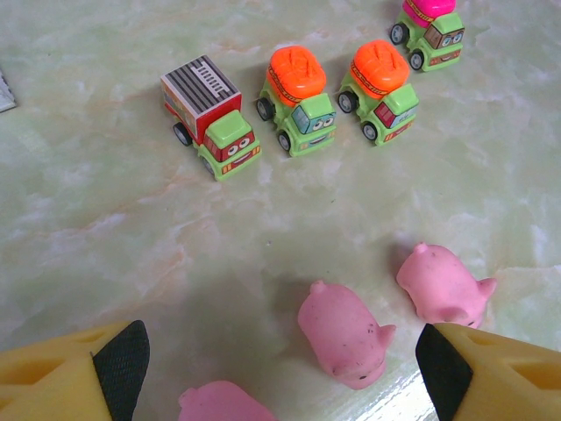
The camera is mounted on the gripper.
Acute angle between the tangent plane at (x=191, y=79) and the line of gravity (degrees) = 89
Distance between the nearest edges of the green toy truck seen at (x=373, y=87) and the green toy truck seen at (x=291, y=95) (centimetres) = 2
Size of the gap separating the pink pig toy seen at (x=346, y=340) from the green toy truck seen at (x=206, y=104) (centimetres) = 7
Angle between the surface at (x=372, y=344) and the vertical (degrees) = 83
